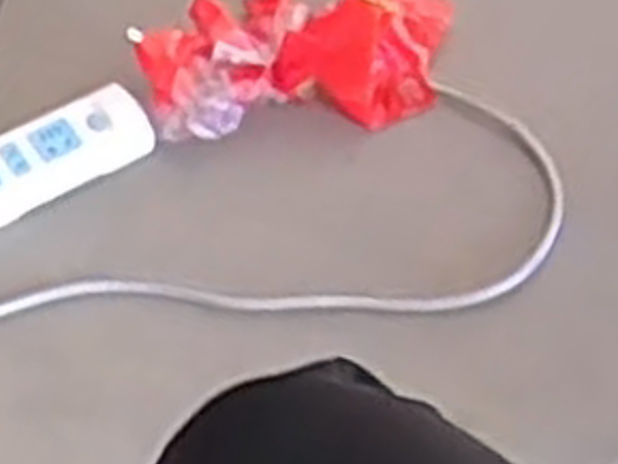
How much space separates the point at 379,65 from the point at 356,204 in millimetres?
102

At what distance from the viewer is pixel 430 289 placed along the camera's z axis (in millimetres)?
1024

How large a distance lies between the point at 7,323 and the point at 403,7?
0.364 metres

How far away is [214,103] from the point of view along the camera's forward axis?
107.1cm

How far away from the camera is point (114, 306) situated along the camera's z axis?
0.998 m

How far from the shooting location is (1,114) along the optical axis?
3.756ft

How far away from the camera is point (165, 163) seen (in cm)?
105.8

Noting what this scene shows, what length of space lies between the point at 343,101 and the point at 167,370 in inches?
9.33

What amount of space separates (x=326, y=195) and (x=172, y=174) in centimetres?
10.7

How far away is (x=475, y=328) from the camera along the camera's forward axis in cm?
101.9

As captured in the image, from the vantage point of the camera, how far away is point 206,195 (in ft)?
3.439

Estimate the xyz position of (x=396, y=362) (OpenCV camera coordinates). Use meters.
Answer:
(0.056, 0.085, 1.014)

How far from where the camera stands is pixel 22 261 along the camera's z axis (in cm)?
100.5

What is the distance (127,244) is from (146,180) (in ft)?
0.178

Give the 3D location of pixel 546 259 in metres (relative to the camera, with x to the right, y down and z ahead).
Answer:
(0.153, 0.018, 1.021)

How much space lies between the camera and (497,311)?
1.021m

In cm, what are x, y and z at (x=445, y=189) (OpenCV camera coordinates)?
(9.3, -2.9, 107.0)

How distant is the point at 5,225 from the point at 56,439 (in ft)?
0.499
